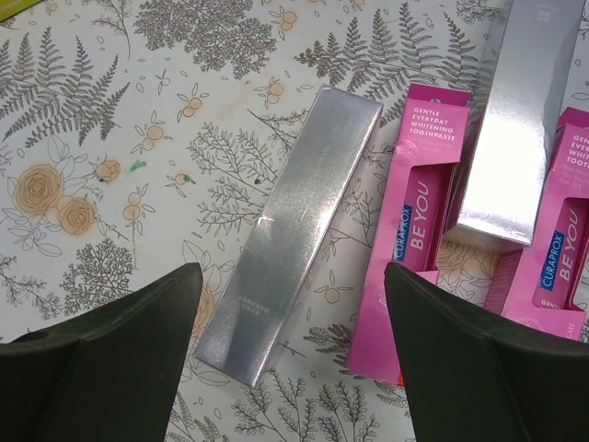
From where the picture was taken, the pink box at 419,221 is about 20.4 centimeters away.
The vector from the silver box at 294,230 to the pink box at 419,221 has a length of 7.1 centimeters.
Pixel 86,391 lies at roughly 6.9 centimeters from the camera.
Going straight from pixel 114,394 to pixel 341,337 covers 16.1 centimeters.
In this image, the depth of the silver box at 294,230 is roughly 19.3 centimeters.
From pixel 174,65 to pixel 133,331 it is 24.2 centimeters.
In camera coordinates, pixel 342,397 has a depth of 21.5 centimeters.
